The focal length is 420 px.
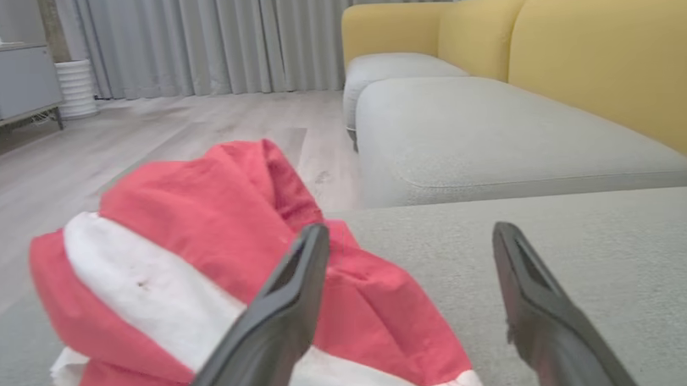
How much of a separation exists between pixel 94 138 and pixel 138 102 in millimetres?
1169

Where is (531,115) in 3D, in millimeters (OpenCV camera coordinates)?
(406, -170, 851)

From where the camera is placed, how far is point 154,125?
2.703 m

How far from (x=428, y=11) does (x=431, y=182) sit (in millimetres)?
2400

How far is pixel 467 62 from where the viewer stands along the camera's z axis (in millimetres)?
2015

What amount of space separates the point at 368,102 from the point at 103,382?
117.8cm

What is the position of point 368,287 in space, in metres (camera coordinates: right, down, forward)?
(0.014, 0.051, 0.221)

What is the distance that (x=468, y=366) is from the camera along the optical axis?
0.665 feet

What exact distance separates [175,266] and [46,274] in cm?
8.1

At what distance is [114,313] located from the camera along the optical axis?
0.201 metres

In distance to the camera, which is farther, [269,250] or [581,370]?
[269,250]

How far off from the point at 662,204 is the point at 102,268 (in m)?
0.485

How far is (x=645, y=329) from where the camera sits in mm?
229

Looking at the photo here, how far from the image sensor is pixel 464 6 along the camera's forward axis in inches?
85.88

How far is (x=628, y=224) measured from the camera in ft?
1.162

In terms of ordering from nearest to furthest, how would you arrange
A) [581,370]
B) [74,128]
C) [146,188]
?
[581,370], [146,188], [74,128]

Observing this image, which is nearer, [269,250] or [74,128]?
[269,250]

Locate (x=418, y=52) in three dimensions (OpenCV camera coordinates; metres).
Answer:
(0.508, -0.947, 2.759)

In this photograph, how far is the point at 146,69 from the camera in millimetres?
3621

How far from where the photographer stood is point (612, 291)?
265 mm

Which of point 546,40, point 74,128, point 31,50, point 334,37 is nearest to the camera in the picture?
point 546,40

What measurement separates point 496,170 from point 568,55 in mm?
739
